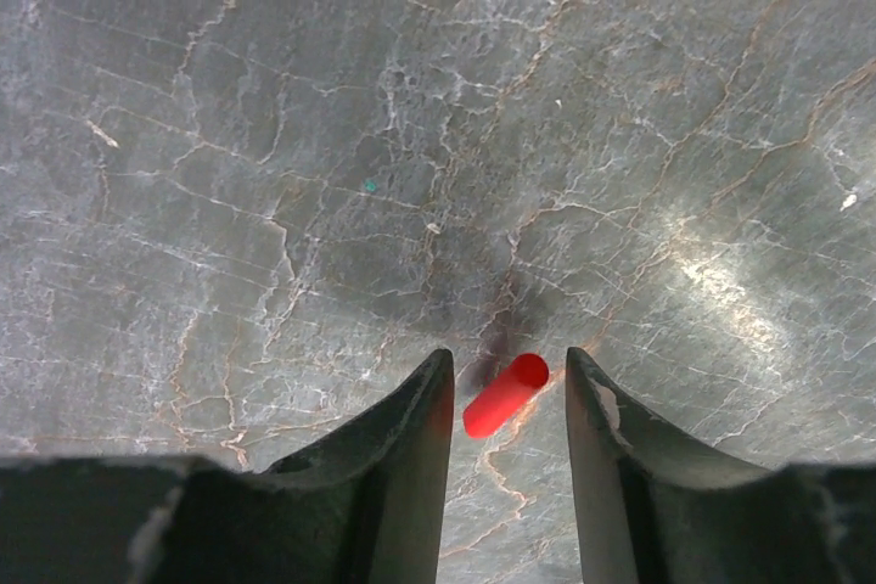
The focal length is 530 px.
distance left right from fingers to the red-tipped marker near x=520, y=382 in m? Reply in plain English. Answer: Just about 0.003 m right.
